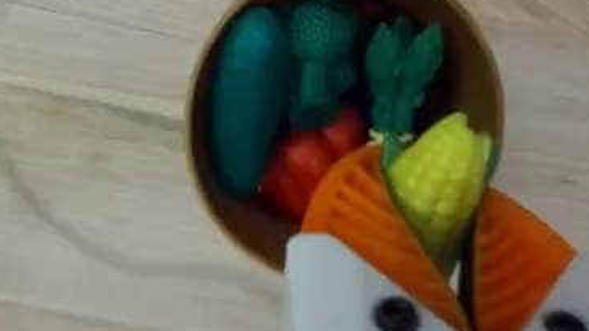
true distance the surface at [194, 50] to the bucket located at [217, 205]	123mm
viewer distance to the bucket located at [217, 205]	272mm
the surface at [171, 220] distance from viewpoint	358mm
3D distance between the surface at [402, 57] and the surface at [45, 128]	215mm
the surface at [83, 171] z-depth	355mm
